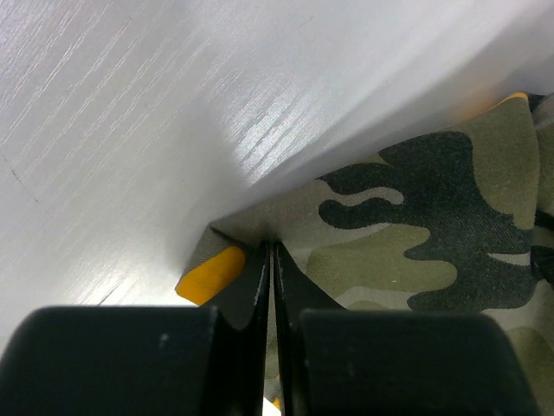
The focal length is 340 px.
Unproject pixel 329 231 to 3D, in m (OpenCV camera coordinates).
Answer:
(0.021, 0.009, 0.137)

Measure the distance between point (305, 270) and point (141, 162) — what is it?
0.257ft

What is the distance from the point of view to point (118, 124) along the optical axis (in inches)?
4.15

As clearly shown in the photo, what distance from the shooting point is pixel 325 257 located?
144 mm

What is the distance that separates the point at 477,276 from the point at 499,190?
0.121 feet

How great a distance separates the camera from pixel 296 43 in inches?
4.32

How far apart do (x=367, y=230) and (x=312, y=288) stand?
48 mm

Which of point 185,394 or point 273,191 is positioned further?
point 273,191

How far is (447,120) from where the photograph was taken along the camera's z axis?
147 millimetres

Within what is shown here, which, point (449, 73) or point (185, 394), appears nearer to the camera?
point (185, 394)

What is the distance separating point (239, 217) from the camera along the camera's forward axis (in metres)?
0.14

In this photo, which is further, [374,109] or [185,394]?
[374,109]

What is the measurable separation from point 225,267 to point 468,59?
127mm

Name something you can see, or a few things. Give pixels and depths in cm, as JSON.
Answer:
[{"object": "cloth", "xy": [415, 225], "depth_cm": 13.4}]

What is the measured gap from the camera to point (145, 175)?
0.12 meters

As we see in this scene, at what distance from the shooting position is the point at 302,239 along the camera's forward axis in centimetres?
14.0

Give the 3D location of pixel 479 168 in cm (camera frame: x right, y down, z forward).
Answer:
(7.6, -1.6, 12.7)

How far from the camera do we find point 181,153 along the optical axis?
4.61 inches
